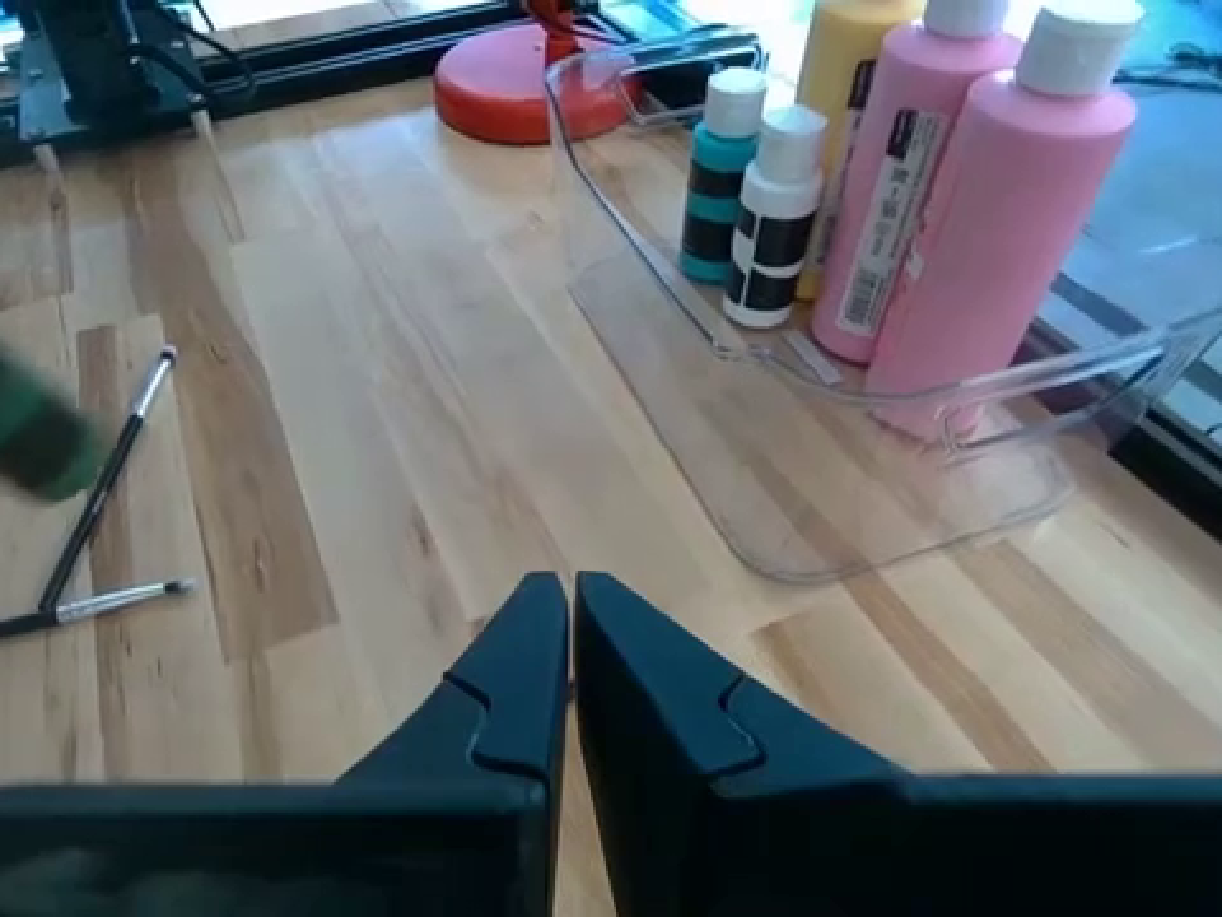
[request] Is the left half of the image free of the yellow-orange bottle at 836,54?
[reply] yes
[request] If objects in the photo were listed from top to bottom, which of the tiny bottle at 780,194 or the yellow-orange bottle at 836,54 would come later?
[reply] the tiny bottle
